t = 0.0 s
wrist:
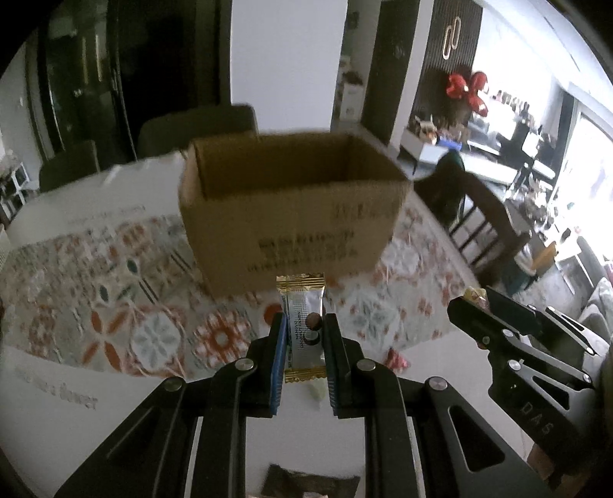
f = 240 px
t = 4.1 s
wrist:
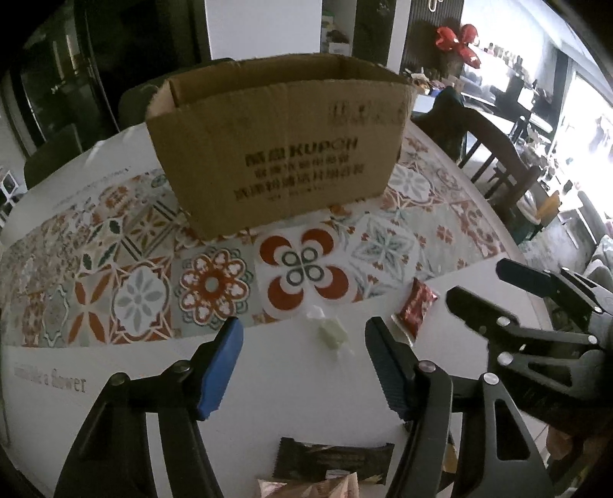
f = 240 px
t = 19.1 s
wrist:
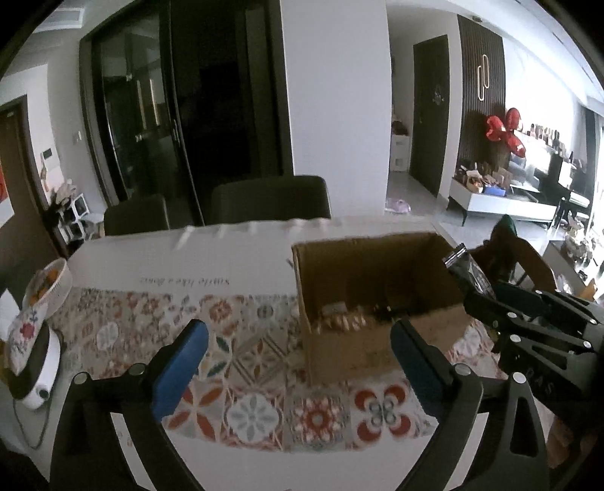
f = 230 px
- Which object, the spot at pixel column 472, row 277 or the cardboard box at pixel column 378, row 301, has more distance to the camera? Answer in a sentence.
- The cardboard box at pixel column 378, row 301 is further away.
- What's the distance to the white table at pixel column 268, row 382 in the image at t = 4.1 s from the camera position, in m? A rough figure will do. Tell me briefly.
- Roughly 0.17 meters from the viewpoint.
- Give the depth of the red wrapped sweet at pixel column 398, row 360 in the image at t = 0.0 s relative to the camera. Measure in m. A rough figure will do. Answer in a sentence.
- The camera is 0.23 meters from the red wrapped sweet at pixel column 398, row 360 in the image at t = 0.0 s.
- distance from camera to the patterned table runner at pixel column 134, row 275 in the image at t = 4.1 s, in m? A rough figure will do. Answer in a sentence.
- The patterned table runner at pixel column 134, row 275 in the image at t = 4.1 s sits about 0.22 meters away.
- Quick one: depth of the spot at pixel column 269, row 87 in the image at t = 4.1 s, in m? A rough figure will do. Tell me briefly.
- It's 0.12 meters away.
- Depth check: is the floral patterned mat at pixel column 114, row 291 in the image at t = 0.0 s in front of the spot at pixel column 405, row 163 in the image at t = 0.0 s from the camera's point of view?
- yes
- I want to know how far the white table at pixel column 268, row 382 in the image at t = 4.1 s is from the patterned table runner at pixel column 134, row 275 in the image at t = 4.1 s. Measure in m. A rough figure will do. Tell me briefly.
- Somewhere around 0.19 meters.
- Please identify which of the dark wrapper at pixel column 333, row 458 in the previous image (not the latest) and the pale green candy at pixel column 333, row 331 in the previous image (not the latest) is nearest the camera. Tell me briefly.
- Pretty sure it's the dark wrapper.
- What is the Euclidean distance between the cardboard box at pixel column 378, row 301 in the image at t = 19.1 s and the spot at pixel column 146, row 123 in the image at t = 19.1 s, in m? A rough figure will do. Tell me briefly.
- Looks like 1.74 meters.
